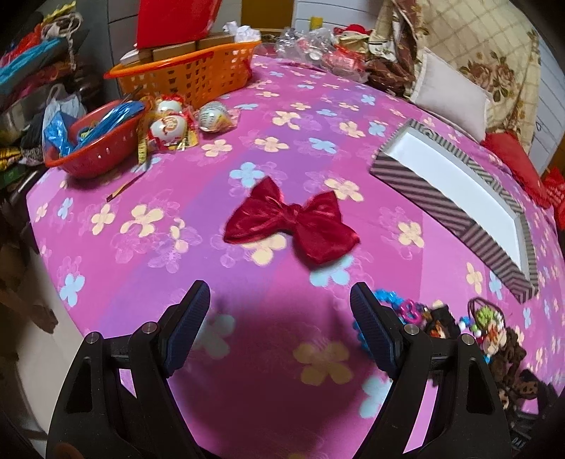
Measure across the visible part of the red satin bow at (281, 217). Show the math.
Actual size ≈ 10.6 cm
Edges: (239, 205), (359, 240)
Apparent size = √((359 − 239)² + (240 − 205)²) = 125 px
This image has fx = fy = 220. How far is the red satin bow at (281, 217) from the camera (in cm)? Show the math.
Distance from the camera = focal length × actual size / apparent size = 220 × 10.6 / 125 = 18.7 cm
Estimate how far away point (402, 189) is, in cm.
23.3
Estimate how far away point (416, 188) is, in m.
0.217
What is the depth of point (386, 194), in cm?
23.7
